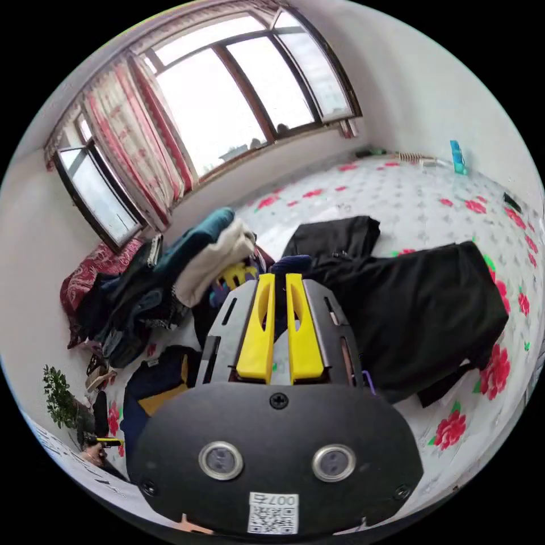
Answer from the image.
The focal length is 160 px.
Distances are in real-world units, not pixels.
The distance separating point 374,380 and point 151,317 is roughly sixty-seven centimetres.
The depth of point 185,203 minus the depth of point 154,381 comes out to ninety-four centimetres.
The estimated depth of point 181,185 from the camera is one hundred twenty-nine centimetres.
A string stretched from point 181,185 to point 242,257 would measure one hundred forty-six centimetres.
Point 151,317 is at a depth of forty-seven centimetres.
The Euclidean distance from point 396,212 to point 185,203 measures one hundred seventy-three centimetres.
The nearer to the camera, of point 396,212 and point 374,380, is point 374,380.
